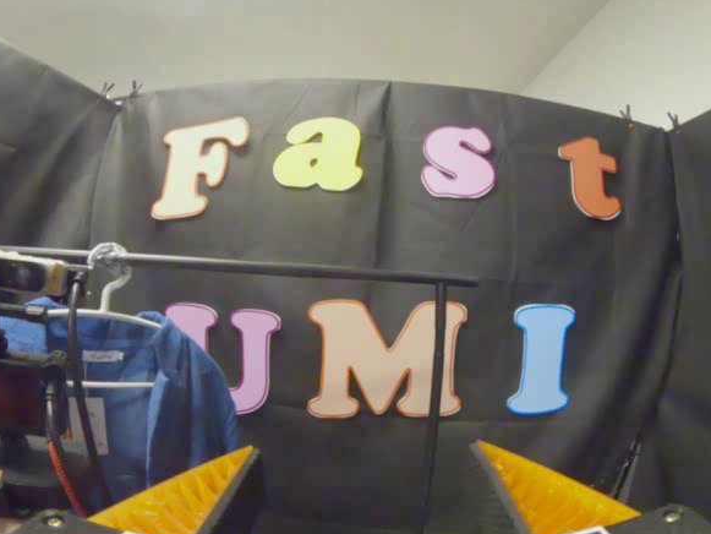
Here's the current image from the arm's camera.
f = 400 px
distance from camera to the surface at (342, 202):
96.3 cm
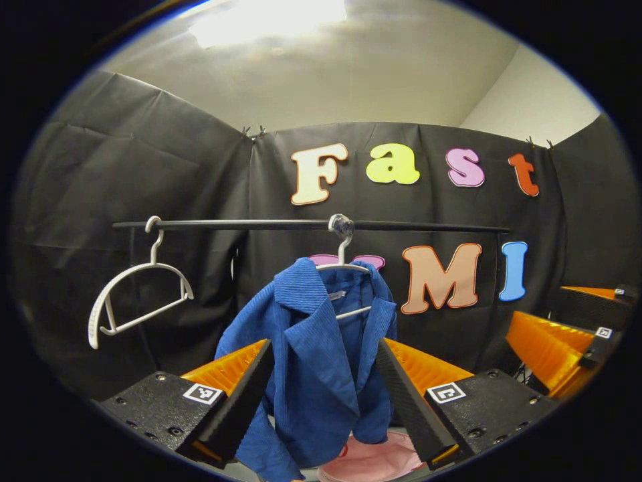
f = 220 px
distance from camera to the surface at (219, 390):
6.3 cm
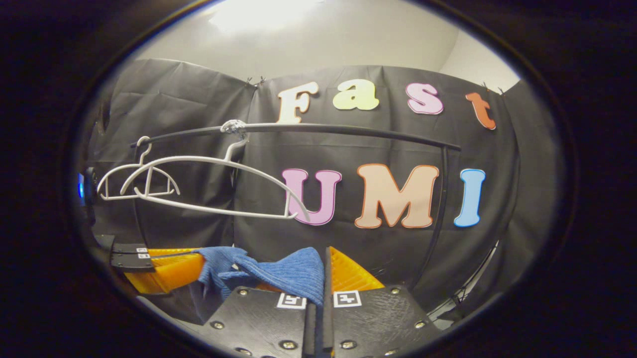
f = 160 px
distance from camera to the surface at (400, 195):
59.5 cm
